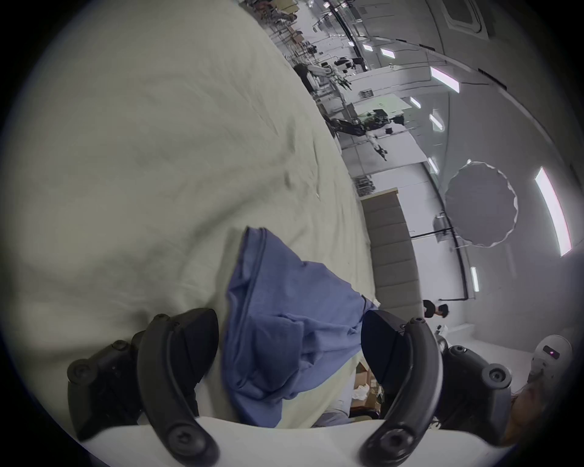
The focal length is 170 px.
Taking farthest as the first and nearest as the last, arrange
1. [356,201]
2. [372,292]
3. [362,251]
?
[356,201] → [372,292] → [362,251]

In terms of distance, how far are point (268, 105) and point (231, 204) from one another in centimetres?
20.4

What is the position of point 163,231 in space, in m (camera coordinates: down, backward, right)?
(-0.002, -0.078, -0.071)

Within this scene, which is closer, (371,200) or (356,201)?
(356,201)

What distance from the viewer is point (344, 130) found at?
2.321 m

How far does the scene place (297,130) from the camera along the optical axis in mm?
318

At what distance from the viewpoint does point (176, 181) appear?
8.9 cm

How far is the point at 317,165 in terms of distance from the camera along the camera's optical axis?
378mm

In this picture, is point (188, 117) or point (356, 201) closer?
point (188, 117)

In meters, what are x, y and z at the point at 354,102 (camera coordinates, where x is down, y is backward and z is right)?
(-4.427, -4.457, 2.089)

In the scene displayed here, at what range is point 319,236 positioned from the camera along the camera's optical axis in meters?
0.289

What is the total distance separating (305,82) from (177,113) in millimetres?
4005

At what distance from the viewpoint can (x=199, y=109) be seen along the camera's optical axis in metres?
0.107

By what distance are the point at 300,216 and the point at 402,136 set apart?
389.4 centimetres

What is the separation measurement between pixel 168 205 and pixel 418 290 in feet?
4.507

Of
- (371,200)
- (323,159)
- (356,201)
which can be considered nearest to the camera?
(323,159)

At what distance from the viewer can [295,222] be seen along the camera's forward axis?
0.220 metres

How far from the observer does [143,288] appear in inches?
2.48

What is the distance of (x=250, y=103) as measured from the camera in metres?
0.178

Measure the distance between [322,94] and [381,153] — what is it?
2197 mm

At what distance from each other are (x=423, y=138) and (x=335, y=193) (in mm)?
10236

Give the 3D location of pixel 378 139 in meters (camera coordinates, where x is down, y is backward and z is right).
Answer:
(-1.998, -2.989, 1.820)

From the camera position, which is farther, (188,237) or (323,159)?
(323,159)
